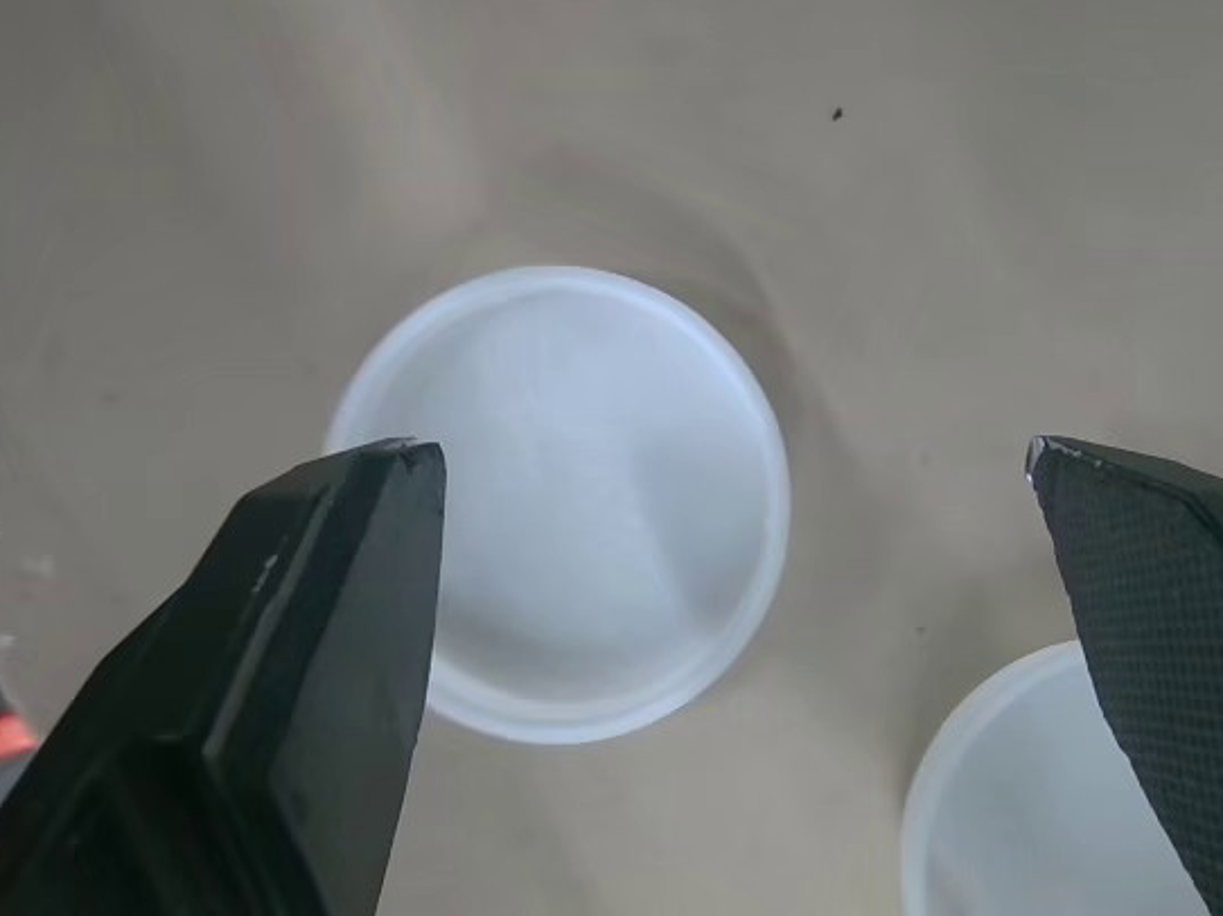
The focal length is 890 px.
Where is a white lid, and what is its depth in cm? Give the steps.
Pixel: (574, 497)
Edge pixels: (490, 275), (662, 717)
Size in the image = √((662 − 490)² + (717 − 275)²) = 474 px
Real size ≈ 7.3 cm
Depth = focal length × real size ÷ size in the image = 890 × 7.3 ÷ 474 = 13.7 cm
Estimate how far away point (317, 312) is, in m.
0.145
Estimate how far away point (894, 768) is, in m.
0.139
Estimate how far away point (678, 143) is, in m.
0.148
